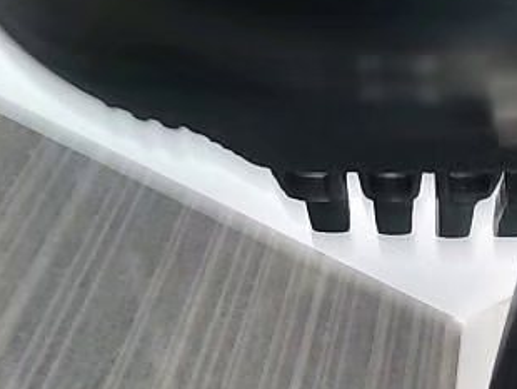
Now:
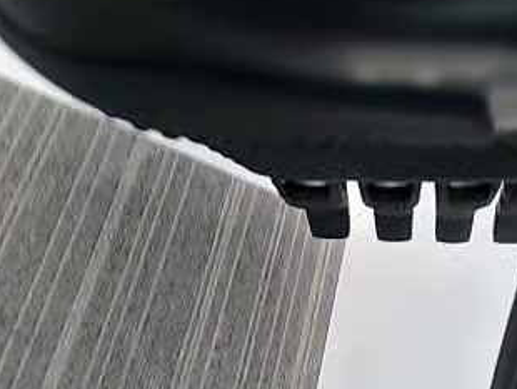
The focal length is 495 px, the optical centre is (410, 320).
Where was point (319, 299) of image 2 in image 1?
[447, 386]
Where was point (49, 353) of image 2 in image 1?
out of view
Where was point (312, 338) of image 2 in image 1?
out of view
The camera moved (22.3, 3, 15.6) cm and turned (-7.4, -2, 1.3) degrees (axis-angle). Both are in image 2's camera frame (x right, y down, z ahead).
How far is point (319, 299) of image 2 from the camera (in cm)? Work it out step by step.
In image 1: (447, 386)
Lens distortion: small
Corrected for the turn = (447, 386) rotated by (7.4, 2, -1.3) degrees = (465, 321)
Parallax in x = 465 - 319 = 146 px
Pixels from centre = 465 - 410 = 55 px
Depth = (focal length · move right - pixels from centre · move ahead) / parallax = (495 · 22.3 - 55 · 15.6) / 146 = (11038.5 - 858) / 146 = 10180.5 / 146 = 69.7 cm
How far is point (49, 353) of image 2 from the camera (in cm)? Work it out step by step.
In image 1: out of view, so can't triangulate
Depth by eye ≈ 52.0 cm
